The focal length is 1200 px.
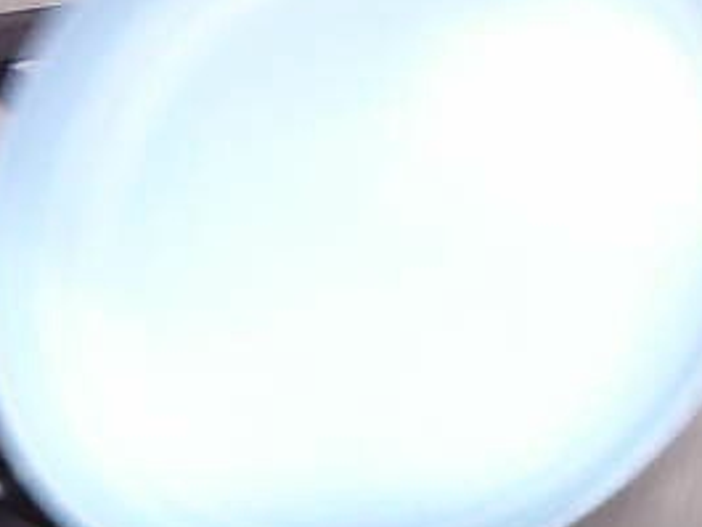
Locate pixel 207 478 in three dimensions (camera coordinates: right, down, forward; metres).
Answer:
(-0.034, 0.052, 0.289)

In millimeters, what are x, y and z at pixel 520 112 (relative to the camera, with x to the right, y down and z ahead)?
(42, -37, 298)

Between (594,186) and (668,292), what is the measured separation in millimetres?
32

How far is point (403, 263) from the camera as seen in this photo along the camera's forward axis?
295 millimetres

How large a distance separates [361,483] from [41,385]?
84mm

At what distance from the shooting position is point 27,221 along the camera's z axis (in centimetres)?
31.9

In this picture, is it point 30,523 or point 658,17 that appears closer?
point 658,17

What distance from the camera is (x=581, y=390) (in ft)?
0.923

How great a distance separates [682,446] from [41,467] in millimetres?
161

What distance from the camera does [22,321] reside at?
31.0 cm

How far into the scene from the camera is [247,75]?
32.3 cm

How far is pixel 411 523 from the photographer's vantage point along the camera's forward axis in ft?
0.898

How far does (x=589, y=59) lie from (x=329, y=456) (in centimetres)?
11.7

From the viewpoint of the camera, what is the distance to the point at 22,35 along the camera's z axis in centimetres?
43.0

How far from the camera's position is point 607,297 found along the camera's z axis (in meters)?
0.287

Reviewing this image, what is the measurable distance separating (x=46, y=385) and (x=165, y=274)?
4.0 cm

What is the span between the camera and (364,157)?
1.005 ft

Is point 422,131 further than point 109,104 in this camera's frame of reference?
No

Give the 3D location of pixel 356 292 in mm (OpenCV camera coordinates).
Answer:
(1, 7, 296)

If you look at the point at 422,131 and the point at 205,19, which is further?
the point at 205,19

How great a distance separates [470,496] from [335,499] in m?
0.032
